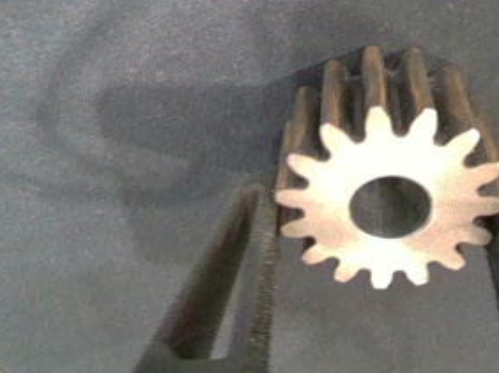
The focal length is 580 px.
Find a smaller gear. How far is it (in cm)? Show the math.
Position in the image: (384, 200)
Edges: (377, 48), (398, 271)
Size in pixels = √((398 − 377)² + (271 − 48)²) = 224 px
Actual size ≈ 4.4 cm
Distance from the camera = focal length × actual size ÷ size in pixels = 580 × 4.4 ÷ 224 = 11.4 cm
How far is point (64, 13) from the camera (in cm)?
11.0
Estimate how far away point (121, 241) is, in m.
0.15
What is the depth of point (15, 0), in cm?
10.8
